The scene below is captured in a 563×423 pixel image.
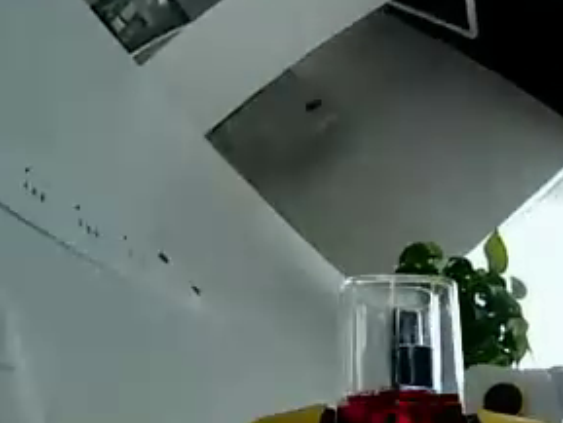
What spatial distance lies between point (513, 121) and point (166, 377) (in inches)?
114.95

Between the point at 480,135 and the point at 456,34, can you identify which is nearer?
the point at 480,135

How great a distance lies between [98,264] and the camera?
0.223m

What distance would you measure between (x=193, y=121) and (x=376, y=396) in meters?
2.819

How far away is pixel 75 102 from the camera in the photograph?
0.343 meters

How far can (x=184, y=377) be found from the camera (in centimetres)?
21.4

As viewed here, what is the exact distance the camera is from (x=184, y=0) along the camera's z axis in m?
2.595

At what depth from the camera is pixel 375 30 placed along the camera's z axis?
12.026ft

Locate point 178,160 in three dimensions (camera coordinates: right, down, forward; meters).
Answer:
(-0.148, -0.070, 0.566)

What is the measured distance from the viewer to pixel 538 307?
1.910 metres

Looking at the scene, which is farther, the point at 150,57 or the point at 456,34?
the point at 456,34

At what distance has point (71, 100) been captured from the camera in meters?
0.337

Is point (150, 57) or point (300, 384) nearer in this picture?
point (300, 384)

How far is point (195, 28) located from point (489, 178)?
211.2cm

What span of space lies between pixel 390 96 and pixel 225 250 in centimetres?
295.4

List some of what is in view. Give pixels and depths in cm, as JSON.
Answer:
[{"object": "white table", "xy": [69, 344], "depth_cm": 15.7}, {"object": "green potted plant", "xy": [478, 305], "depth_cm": 70.2}]

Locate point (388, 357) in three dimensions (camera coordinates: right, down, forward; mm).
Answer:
(28, 41, 107)

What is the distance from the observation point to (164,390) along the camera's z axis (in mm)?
190
